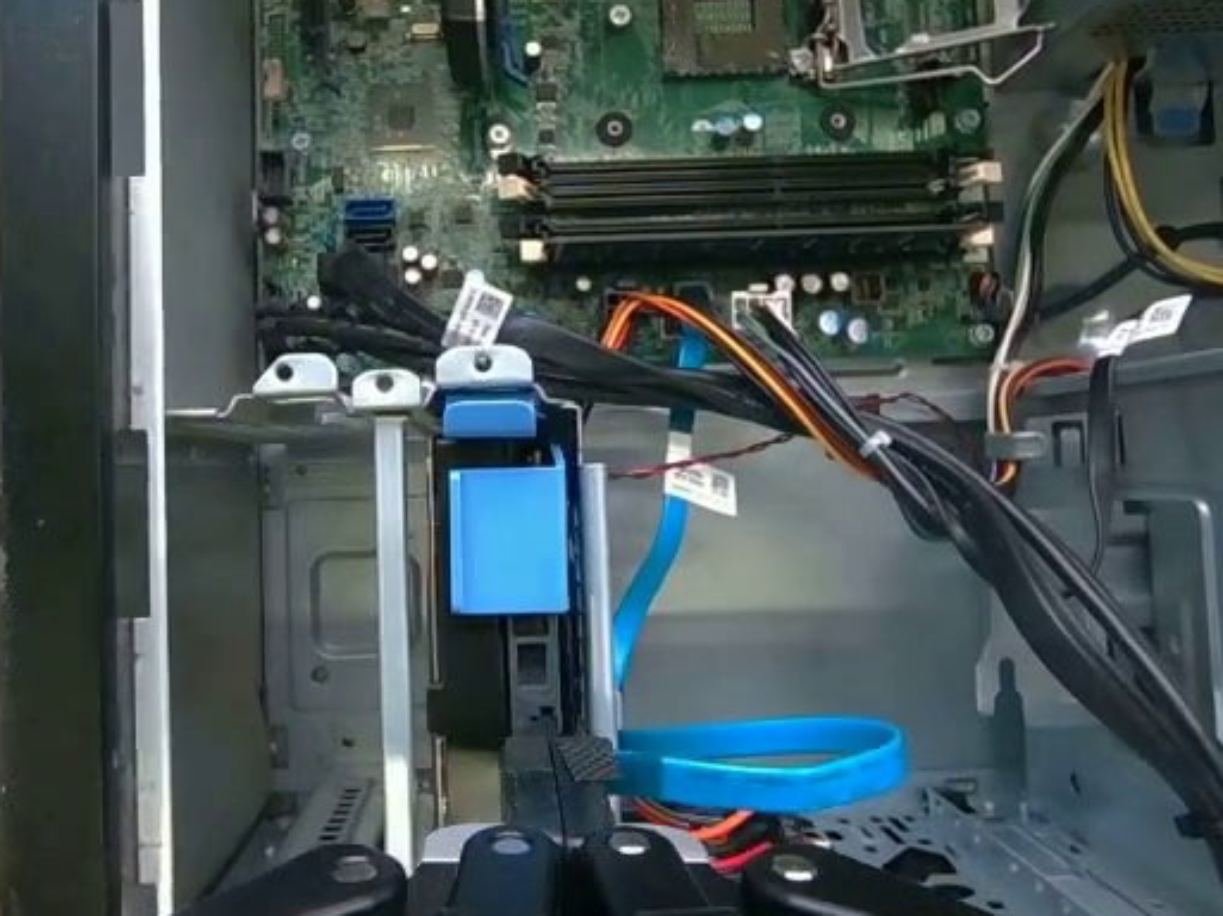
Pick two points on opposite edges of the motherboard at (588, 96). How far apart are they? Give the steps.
Actual size ≈ 24.2 cm
Edge pixels: (261, 96), (985, 96)
Size in the image = 985 - 261 = 724 px
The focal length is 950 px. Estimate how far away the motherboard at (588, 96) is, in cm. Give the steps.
Distance = focal length * actual size / size in the image = 950 * 24.2 / 724 = 31.8 cm
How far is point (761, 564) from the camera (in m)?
0.327
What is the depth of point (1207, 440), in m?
0.219
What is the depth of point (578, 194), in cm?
30.5
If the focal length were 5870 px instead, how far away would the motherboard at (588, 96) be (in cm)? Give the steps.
Distance = focal length * actual size / size in the image = 5870 * 24.2 / 724 = 196.2 cm
